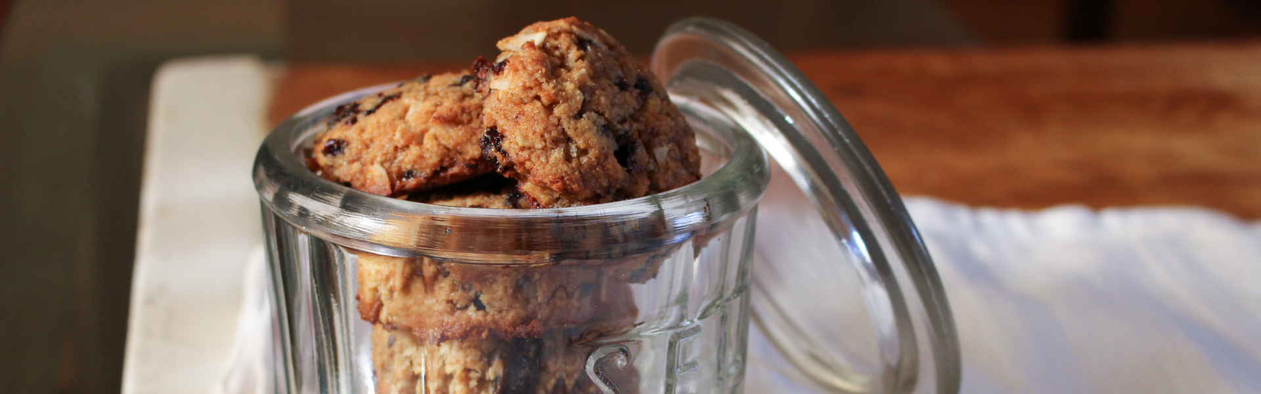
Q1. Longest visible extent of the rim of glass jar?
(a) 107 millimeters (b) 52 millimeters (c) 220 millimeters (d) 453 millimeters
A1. (a) 107 millimeters

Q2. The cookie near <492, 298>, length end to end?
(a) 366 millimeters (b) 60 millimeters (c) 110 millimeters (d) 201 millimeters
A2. (b) 60 millimeters

